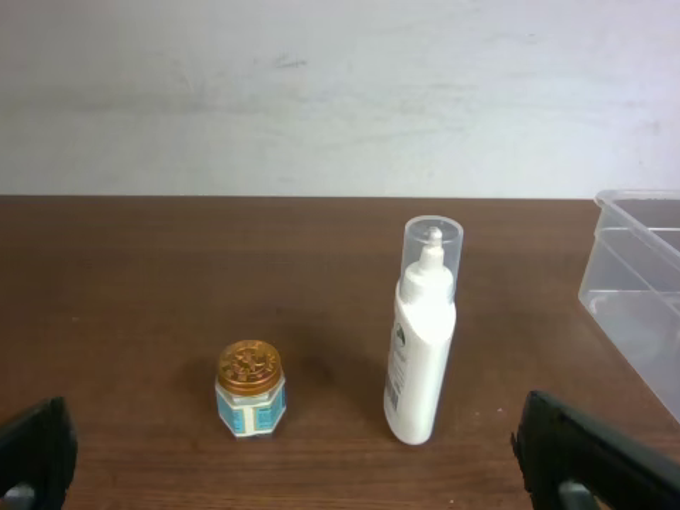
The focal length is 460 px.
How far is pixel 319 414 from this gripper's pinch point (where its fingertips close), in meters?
0.23

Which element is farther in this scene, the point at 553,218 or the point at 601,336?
the point at 553,218

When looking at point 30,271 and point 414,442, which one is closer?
point 414,442

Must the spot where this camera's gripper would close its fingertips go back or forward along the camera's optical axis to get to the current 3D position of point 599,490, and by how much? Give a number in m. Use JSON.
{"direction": "back", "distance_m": 0.021}

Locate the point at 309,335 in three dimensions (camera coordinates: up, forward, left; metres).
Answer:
(-0.066, 0.382, 0.026)

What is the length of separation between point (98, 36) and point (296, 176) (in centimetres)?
29.3

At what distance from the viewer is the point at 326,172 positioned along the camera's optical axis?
618 mm

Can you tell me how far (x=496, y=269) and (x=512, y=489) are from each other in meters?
0.25

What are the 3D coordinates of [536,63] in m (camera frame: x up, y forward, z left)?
(0.226, 0.560, -0.229)

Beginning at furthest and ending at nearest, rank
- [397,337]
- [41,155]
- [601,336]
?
[41,155] → [601,336] → [397,337]

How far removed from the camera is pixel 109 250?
490 millimetres

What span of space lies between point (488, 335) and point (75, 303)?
14.38 inches

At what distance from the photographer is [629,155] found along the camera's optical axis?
622 mm

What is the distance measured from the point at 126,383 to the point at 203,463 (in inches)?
3.79

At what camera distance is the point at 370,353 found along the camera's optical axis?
364 millimetres

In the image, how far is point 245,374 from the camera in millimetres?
268

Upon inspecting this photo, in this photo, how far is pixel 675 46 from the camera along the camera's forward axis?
557 millimetres

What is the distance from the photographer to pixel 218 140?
0.59 m

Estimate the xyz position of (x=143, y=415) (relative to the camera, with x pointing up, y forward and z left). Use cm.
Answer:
(-10.9, 29.9, 13.3)

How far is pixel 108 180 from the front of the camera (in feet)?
2.01

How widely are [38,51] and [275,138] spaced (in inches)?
12.03

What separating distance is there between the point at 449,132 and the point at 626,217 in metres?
0.28

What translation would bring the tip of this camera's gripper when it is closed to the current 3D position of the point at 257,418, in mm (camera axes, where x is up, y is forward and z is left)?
(-66, 181, 42)

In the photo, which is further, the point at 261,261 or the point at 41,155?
the point at 41,155

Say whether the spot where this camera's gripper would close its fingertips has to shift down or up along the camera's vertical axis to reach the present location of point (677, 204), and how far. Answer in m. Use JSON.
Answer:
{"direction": "up", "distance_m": 0.075}

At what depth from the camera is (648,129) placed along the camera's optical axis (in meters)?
0.61

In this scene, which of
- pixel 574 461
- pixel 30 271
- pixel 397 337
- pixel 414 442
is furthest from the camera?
pixel 30 271
